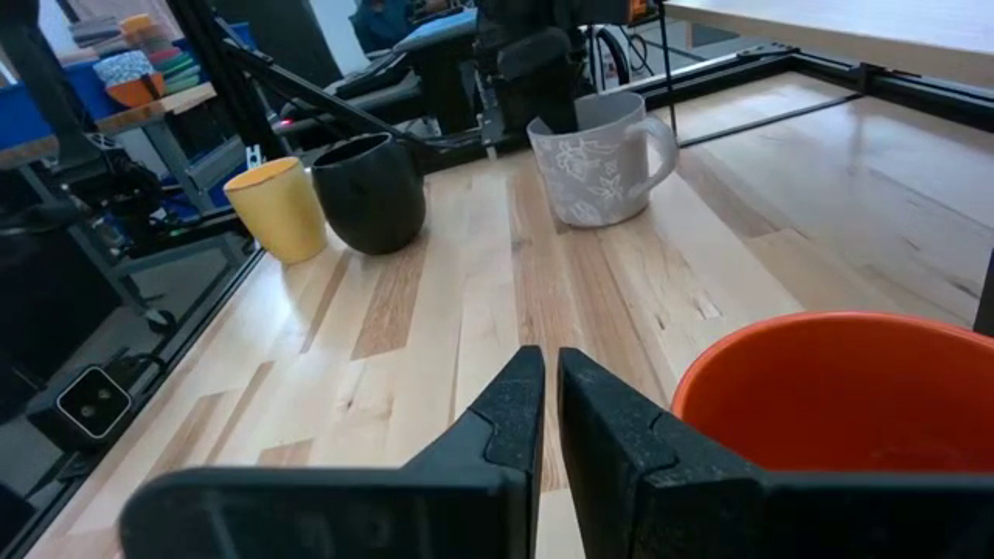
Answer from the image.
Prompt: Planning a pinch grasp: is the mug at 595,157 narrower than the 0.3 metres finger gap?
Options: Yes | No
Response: Yes

